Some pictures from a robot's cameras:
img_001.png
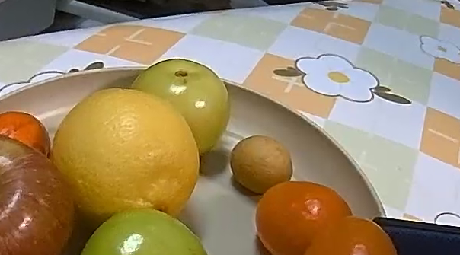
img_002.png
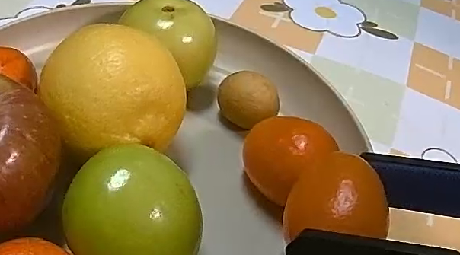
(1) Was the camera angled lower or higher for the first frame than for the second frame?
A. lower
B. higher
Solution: B
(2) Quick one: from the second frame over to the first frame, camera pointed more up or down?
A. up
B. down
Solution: A
